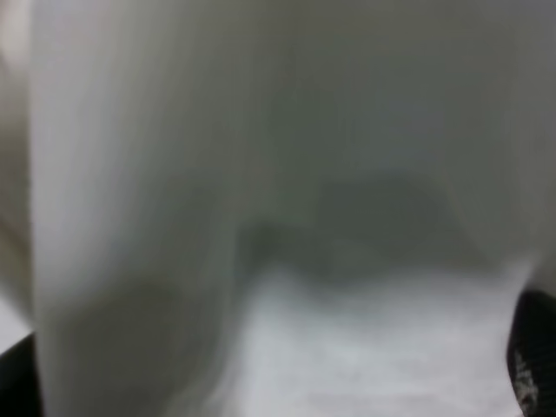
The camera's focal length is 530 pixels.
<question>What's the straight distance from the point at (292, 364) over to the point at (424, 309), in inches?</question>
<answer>1.3 inches</answer>
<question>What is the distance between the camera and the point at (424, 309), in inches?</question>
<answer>4.8 inches</answer>
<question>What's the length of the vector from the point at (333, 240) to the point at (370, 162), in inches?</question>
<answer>0.7 inches</answer>
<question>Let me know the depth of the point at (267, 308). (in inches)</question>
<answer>4.8 inches</answer>
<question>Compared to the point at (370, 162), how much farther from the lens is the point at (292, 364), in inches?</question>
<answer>0.9 inches</answer>
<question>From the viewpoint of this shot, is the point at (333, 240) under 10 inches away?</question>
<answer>yes</answer>
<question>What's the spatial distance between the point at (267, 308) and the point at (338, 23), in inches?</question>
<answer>2.5 inches</answer>
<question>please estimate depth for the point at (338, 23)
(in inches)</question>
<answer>3.7 inches</answer>
